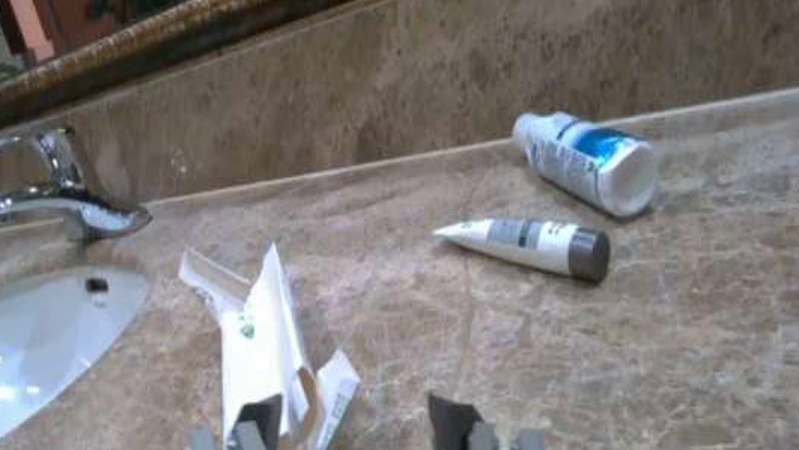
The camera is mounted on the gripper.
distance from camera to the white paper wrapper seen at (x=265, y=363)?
The range from the camera to the white paper wrapper seen at (x=265, y=363) is 273 millimetres.
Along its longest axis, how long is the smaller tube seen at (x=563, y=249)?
Along its longest axis, the smaller tube seen at (x=563, y=249) measures 101 millimetres.
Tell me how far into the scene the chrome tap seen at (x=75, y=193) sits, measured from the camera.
The distance from the camera to the chrome tap seen at (x=75, y=193) is 605 millimetres.
